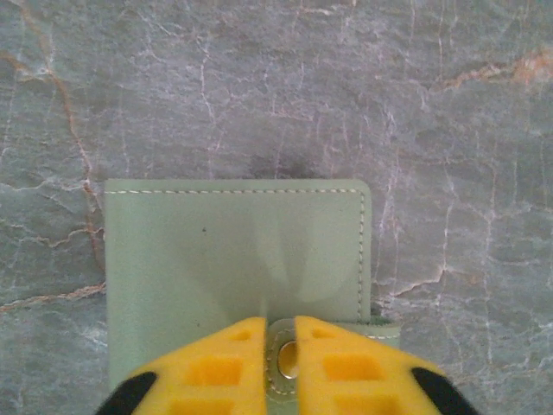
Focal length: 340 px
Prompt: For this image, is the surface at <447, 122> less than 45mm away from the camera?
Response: no

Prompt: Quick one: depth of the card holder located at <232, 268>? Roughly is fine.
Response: 96mm

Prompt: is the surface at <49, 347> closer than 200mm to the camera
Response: yes

